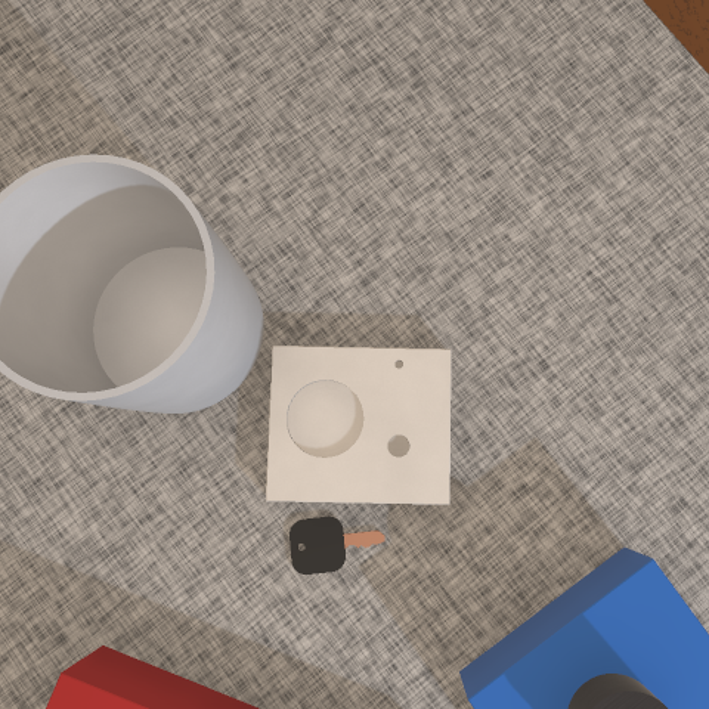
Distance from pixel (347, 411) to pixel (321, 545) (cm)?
7.0 cm
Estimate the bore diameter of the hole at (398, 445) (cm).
1.1 cm
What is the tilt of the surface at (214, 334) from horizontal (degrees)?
90°
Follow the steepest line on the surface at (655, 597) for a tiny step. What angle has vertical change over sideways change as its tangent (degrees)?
0°
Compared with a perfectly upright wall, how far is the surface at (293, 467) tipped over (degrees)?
90°
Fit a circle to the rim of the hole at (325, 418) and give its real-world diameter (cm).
3.9 cm
